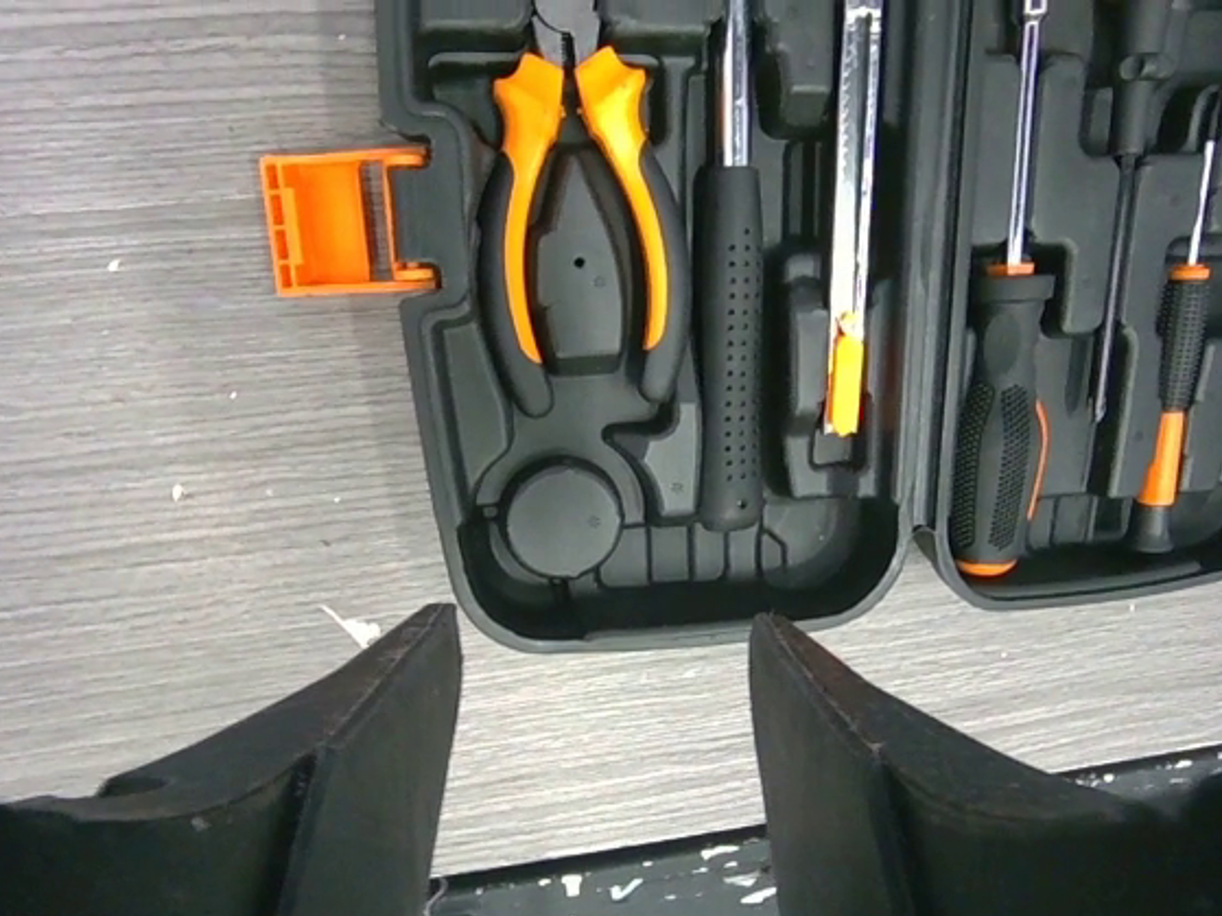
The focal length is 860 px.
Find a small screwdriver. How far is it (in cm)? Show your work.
Position in the image: (1190, 278)
Edges: (1149, 551), (1212, 138)
Apparent size = √((1212 - 1149)² + (551 - 138)²) = 418 px
Actual size ≈ 13.1 cm
Distance = focal length · actual size / apparent size = 860 · 13.1 / 418 = 27.0 cm
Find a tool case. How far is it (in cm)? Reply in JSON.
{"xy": [578, 545], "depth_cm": 26.3}
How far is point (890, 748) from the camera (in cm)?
8.5
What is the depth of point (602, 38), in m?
0.220
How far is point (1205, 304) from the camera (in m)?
0.269
